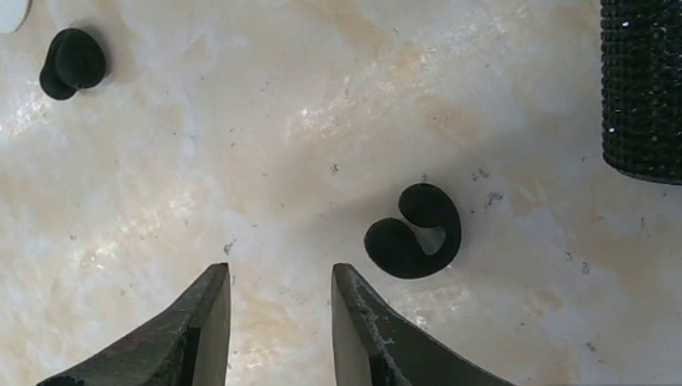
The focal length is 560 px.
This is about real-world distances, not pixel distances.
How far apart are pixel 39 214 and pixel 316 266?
126 millimetres

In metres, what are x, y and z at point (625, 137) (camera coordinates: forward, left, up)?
(0.109, -0.053, 0.010)

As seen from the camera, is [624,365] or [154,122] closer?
[624,365]

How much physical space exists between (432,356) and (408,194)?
0.072 metres

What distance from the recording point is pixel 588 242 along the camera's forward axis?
0.474 feet

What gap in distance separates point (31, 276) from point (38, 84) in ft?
0.284

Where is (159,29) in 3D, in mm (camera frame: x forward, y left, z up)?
(175, 58, 52)

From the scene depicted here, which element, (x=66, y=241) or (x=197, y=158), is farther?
(x=66, y=241)

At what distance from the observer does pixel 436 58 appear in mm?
146

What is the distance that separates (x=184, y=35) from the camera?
0.566ft

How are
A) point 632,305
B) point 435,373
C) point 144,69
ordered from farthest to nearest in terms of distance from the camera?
1. point 144,69
2. point 632,305
3. point 435,373

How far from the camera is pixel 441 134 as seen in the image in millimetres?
151

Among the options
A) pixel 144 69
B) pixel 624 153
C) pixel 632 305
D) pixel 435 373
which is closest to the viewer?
pixel 435 373

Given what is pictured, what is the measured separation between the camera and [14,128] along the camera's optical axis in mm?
213

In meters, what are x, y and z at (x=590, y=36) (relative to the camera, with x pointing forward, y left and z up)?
(0.132, -0.057, 0.036)

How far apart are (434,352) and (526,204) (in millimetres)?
71

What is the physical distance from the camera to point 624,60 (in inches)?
4.19

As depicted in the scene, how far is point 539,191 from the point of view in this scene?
14.6 centimetres

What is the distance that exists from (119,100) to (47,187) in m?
0.057

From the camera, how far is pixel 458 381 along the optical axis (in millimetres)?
75

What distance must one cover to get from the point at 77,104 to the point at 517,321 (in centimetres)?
16.5

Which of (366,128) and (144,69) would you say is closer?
(366,128)

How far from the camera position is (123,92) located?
7.39 inches
